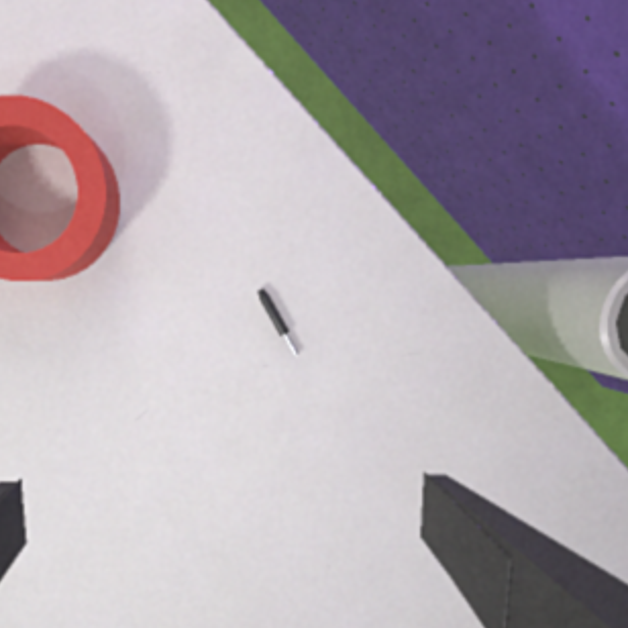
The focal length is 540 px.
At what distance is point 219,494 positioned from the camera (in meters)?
0.392

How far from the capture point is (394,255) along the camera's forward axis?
403mm

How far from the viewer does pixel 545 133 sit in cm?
83.7

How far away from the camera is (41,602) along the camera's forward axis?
14.72 inches

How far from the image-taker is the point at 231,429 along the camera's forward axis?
391mm

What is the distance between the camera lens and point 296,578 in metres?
0.407

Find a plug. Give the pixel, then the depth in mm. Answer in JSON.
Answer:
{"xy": [276, 319], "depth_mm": 383}

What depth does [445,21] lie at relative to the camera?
813 mm

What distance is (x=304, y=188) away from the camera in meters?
0.389
